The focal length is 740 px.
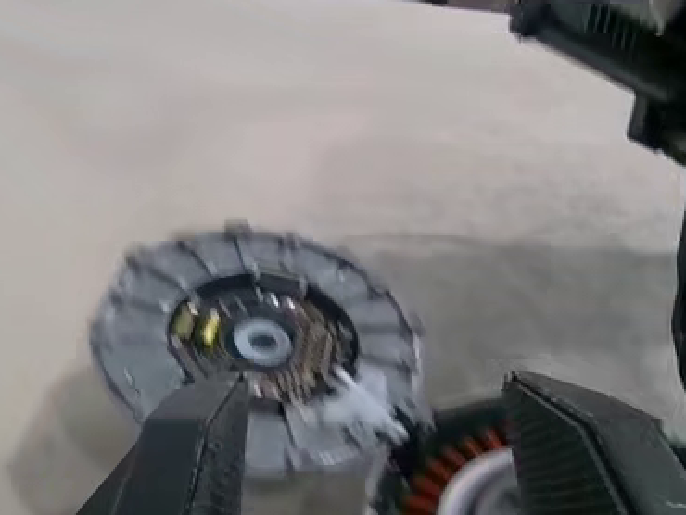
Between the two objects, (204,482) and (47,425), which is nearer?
(204,482)

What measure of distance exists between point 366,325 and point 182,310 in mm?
49

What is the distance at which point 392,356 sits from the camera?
0.617ft

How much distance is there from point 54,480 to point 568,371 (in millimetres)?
161

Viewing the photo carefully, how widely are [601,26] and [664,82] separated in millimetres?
19

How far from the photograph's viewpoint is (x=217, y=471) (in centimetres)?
8.0

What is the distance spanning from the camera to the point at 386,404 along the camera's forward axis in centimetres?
17.3

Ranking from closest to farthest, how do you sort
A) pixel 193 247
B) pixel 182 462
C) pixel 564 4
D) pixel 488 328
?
1. pixel 182 462
2. pixel 564 4
3. pixel 193 247
4. pixel 488 328

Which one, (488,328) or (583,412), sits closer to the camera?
(583,412)

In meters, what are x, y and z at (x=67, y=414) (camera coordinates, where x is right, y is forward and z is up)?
(-0.085, 0.217, -0.048)

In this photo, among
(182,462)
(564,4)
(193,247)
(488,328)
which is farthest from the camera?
(488,328)

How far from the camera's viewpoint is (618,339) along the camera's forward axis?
25.1 cm

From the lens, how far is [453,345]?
247 millimetres

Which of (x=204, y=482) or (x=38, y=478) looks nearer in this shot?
(x=204, y=482)

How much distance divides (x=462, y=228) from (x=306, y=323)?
13.5 cm

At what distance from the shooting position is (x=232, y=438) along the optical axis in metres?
0.094

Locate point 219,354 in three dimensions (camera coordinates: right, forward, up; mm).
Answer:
(-31, 183, -25)

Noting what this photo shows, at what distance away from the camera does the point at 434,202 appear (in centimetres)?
33.3

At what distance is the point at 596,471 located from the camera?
0.235ft

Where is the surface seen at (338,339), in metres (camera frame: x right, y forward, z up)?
(-0.001, 0.194, -0.023)

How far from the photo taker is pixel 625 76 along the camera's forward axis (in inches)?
6.96

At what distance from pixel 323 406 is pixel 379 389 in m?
0.015

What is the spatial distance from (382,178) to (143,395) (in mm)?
210
